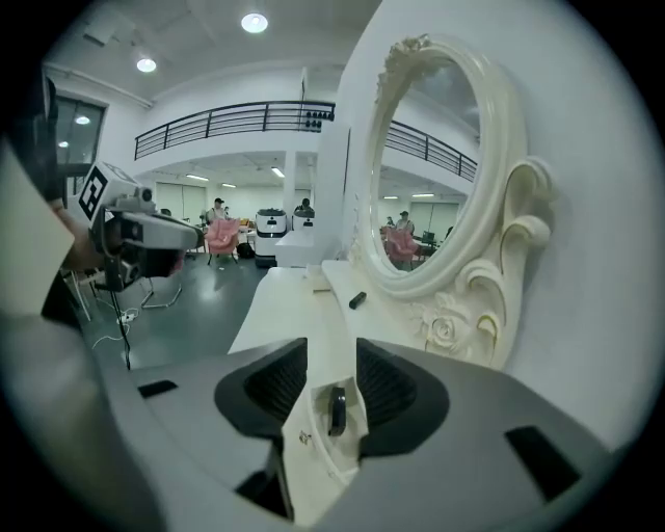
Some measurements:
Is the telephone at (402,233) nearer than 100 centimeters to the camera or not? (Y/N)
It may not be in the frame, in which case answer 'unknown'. unknown
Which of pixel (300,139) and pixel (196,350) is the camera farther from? pixel (300,139)
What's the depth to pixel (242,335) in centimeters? 39
